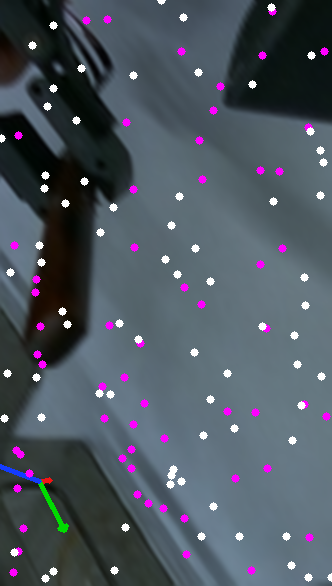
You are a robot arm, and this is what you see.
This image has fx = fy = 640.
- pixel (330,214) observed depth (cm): 23
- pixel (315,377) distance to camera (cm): 22
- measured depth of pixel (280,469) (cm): 23
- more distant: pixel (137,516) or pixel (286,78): pixel (137,516)
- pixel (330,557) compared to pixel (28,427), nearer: pixel (330,557)
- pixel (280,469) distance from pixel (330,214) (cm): 9
